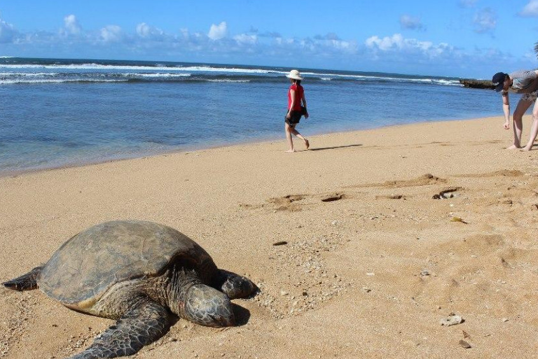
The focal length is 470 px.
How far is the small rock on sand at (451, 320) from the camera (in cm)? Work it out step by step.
Edges: (441, 323), (464, 318)
True size ≈ 17.0 cm
Size in pixels = sqrt((464 - 441)^2 + (323 - 318)^2) = 24 px
Depth = focal length * true size / size in pixels = 470 * 17.0 / 24 = 332.9 cm
